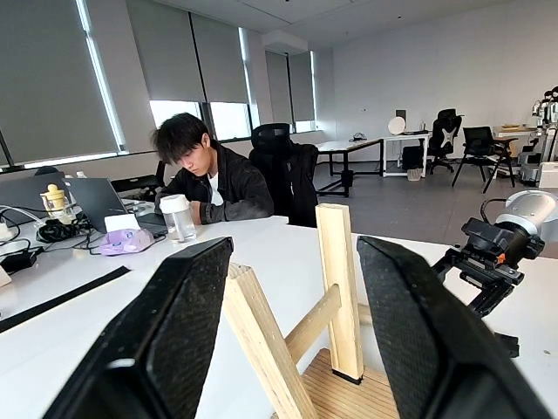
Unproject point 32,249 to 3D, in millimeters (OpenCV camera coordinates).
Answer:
(-867, 78, 899)

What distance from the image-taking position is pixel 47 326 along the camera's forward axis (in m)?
0.528

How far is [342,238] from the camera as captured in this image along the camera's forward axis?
0.278 m

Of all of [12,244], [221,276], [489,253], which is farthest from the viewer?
[12,244]

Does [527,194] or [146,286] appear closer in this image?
[146,286]

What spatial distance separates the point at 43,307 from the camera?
587 millimetres

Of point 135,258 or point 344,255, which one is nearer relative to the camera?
point 344,255

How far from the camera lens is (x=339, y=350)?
0.329 metres

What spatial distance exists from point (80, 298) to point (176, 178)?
66.2 cm

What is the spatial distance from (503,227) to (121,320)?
16.20 inches

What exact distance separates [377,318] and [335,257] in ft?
0.682

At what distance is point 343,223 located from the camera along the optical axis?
0.894ft

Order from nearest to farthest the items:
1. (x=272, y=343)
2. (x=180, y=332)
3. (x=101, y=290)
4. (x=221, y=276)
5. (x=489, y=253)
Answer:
1. (x=180, y=332)
2. (x=221, y=276)
3. (x=272, y=343)
4. (x=489, y=253)
5. (x=101, y=290)

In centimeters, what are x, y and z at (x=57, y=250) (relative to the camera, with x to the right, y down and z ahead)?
(-79.1, 8.2, 91.5)

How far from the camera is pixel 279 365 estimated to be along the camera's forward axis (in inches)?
8.40

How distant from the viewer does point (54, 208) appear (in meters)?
1.008

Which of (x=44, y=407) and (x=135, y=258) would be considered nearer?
(x=44, y=407)

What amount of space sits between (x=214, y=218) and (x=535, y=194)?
2.923 feet

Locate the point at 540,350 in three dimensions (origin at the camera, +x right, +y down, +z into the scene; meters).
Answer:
(0.344, 0.168, 0.351)

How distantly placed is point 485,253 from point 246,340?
0.945ft

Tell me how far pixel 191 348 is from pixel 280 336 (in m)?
0.161

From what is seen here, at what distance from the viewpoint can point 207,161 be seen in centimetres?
99.0

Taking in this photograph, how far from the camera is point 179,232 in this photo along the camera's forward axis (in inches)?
32.89
